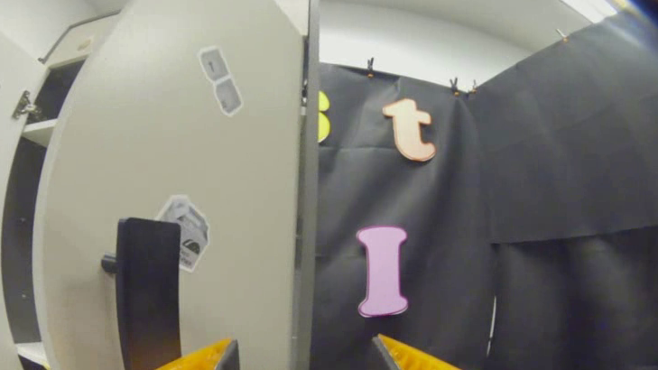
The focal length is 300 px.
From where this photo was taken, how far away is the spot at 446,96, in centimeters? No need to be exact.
approximately 107 centimeters
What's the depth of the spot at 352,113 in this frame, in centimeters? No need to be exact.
approximately 98 centimeters
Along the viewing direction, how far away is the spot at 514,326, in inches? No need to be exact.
approximately 28 inches
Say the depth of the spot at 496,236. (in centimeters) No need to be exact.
approximately 86 centimeters
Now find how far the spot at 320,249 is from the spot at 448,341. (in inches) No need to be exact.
approximately 22 inches
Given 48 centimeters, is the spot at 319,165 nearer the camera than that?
nope
